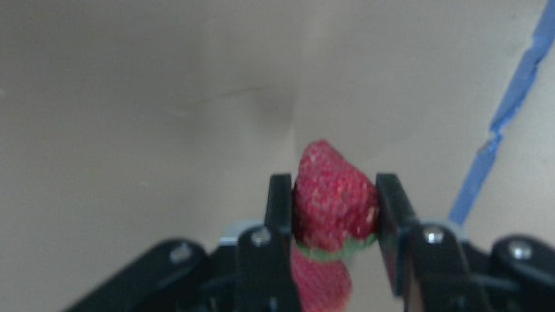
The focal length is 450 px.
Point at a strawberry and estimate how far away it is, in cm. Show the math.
Pixel: (336, 198)
Endpoints: (336, 151), (336, 257)
Apparent size = 257 - 151 = 106 px
True size ≈ 3.4 cm
Distance from the camera = focal length · true size / apparent size = 450 · 3.4 / 106 = 14.4 cm
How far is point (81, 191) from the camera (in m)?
0.17
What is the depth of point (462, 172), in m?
0.19
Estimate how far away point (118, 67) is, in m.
0.15
